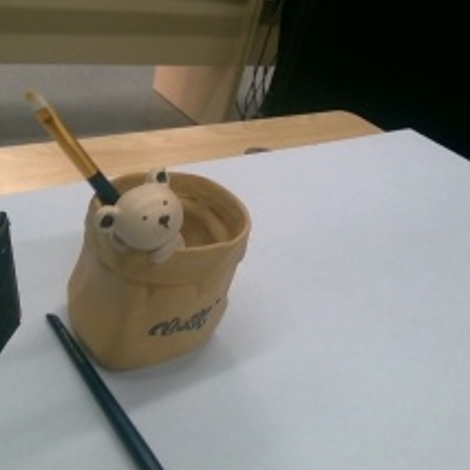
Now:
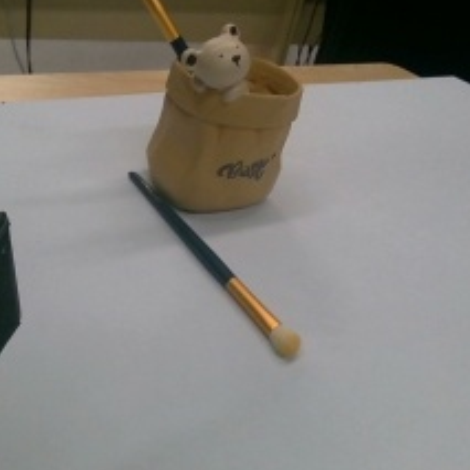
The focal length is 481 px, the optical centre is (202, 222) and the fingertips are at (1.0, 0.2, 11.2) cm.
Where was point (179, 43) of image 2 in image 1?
[98, 178]
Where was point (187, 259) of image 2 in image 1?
[113, 452]
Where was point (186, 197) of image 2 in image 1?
[113, 357]
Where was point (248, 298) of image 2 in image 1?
out of view
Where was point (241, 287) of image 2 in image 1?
out of view
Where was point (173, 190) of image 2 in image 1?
[98, 349]
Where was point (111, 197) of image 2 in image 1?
[26, 356]
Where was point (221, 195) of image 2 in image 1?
[155, 352]
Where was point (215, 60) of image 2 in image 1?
[137, 222]
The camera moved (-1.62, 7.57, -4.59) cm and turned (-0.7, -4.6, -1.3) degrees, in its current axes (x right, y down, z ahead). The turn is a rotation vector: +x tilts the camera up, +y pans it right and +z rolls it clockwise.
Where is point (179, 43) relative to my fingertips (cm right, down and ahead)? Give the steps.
In image 1: (98, 178)
Lens distortion: small
Corrected for the turn = (98, 178) rotated by (0.7, 4.6, 1.3) degrees = (139, 171)
Shift in y = 171 - 43 = 128 px
Pixels from centre = 171 - 222 = -51 px
Depth = (focal length * move down - pixels from centre * move ahead) / shift = (481 * 7.57 - (-51) * (-4.59)) / 128 = (3641.17 - 234.09) / 128 = 3407.08 / 128 = 26.6 cm
Right of the camera = (x - centre x) * depth / focal length = (179 - 202) * 26.6 / 481 = -1.3 cm
Down from the camera = (y - centre y) * depth / focal length = (43 - 222) * 26.6 / 481 = -9.9 cm
From the fingertips = (right, down, depth) - fingertips = (-1.3, -9.9, 26.6) - (1.0, 0.2, 11.2) = (-2.3, -10.1, 15.4) cm
Between the fingers? no
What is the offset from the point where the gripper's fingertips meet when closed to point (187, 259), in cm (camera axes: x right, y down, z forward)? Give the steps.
In image 1: (113, 452)
Lens distortion: small
Corrected for the turn = (113, 452) rotated by (0.7, 4.6, 1.3) degrees = (148, 441)
Shift in y = 441 - 259 = 182 px
Pixels from centre = 441 - 222 = 219 px
Depth = (focal length * move down - pixels from centre * move ahead) / shift = (481 * 7.57 - 219 * (-4.59)) / 182 = (3641.17 - (-1005.21)) / 182 = 4646.38 / 182 = 25.5 cm
Right of the camera = (x - centre x) * depth / focal length = (187 - 202) * 25.5 / 481 = -0.8 cm
Down from the camera = (y - centre y) * depth / focal length = (259 - 222) * 25.5 / 481 = 2.0 cm
From the fingertips = (right, down, depth) - fingertips = (-0.8, 2.0, 25.5) - (1.0, 0.2, 11.2) = (-1.8, 1.8, 14.3) cm
Between the fingers? no
